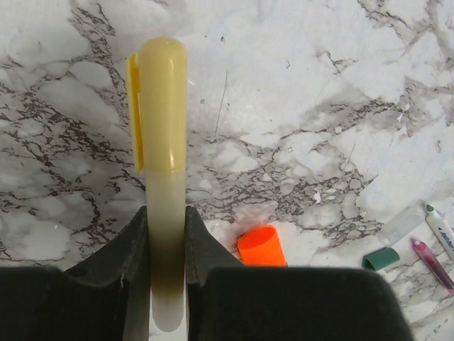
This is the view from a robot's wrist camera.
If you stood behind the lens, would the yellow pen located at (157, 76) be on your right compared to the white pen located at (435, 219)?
No
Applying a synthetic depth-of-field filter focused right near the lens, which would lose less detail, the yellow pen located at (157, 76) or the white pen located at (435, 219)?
The yellow pen
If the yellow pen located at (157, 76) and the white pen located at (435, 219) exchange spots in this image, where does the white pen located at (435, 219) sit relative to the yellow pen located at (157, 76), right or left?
Left
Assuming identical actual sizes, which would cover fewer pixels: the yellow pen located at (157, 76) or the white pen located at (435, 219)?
The white pen
